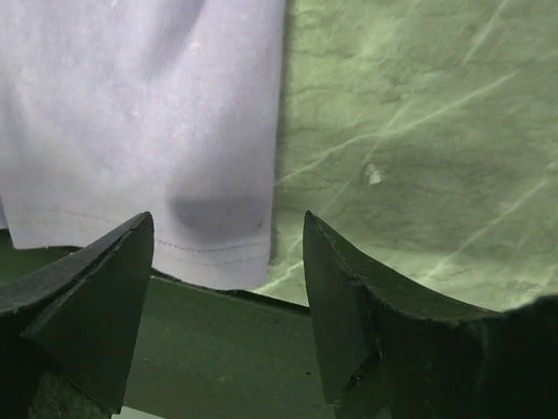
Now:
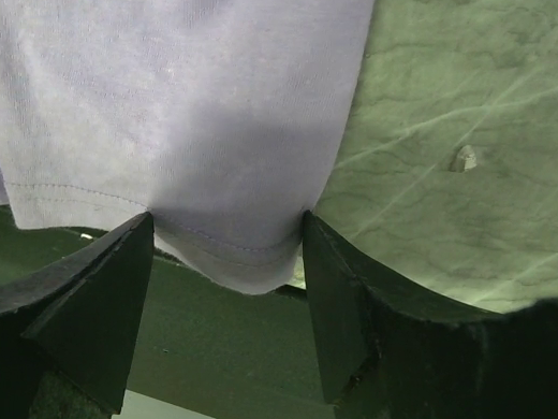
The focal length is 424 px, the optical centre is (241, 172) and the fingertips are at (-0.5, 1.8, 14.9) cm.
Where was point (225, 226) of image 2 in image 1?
[186, 235]
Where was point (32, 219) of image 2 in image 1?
[28, 240]
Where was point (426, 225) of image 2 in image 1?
[351, 231]
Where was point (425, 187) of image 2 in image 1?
[344, 199]
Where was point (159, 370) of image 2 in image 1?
[140, 379]
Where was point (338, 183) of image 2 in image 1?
[277, 198]
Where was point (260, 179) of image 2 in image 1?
[209, 196]
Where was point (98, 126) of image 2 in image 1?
[80, 159]
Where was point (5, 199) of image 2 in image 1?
[5, 223]
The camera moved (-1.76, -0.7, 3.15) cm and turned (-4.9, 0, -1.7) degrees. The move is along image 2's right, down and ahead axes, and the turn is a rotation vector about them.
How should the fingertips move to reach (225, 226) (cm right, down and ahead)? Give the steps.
In image 1: (186, 235)
Lens distortion: small
With the camera's turn undone = (186, 235) rotated by (4.9, 0, 1.7) degrees = (185, 197)
Disparity in x = 185 − 225 = -40 px
Pixels from centre = 185 − 241 = -56 px
Depth = (focal length × move right − pixels from centre × move ahead) ÷ disparity = (424 × (-1.76) − (-56) × 3.15) ÷ (-40) = (-746.24 − (-176.4)) ÷ (-40) = -569.84 ÷ (-40) = 14.2 cm
Right of the camera = (x − centre x) × depth ÷ focal length = (225 − 241) × 14.2 ÷ 424 = -0.5 cm
Down from the camera = (y − centre y) × depth ÷ focal length = (226 − 172) × 14.2 ÷ 424 = 1.8 cm
From the fingertips = (right, down, depth) − fingertips = (-0.5, 1.8, 14.2) − (-0.5, 1.8, 14.9) = (0.0, 0.0, -0.7) cm
Is that point where the fingertips would close? yes
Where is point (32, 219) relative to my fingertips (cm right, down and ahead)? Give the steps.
In image 1: (28, 240)
Lens distortion: small
With the camera's turn undone = (28, 240) rotated by (4.9, 0, 1.7) degrees = (29, 197)
Disparity in y = 197 − 219 = -22 px
Pixels from centre = 197 − 172 = 25 px
Depth = (focal length × move down − pixels from centre × move ahead) ÷ disparity = (424 × (-0.7) − 25 × 3.15) ÷ (-22) = (-296.8 − 78.75) ÷ (-22) = -375.55 ÷ (-22) = 17.1 cm
Right of the camera = (x − centre x) × depth ÷ focal length = (32 − 241) × 17.1 ÷ 424 = -8.4 cm
Down from the camera = (y − centre y) × depth ÷ focal length = (219 − 172) × 17.1 ÷ 424 = 1.9 cm
From the fingertips = (right, down, depth) − fingertips = (-8.4, 1.9, 17.1) − (-0.5, 1.8, 14.9) = (-7.9, 0.1, 2.2) cm
Is that point where the fingertips would close? no
